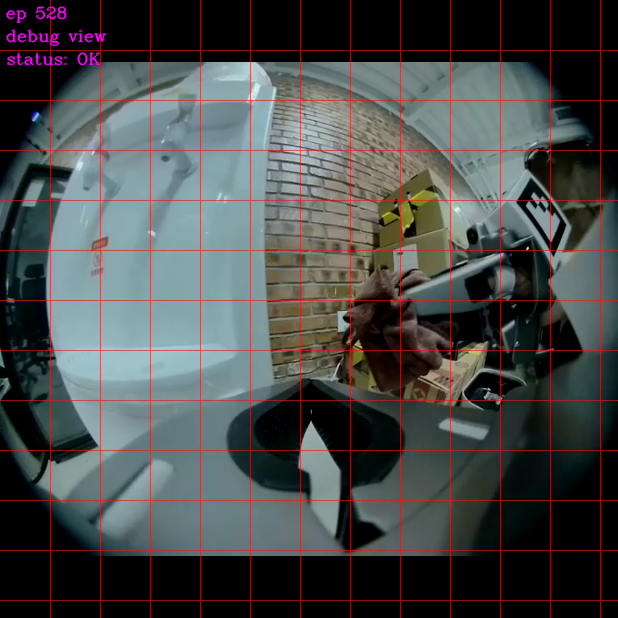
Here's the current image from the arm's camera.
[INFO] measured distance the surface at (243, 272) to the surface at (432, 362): 157 mm
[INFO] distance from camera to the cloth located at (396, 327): 100 mm
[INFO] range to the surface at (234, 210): 97 mm
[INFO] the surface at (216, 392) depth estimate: 98 mm
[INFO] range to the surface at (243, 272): 104 mm
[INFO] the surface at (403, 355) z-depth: 99 mm
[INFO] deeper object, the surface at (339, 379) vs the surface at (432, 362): the surface at (339, 379)
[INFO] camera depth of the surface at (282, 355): 539 mm
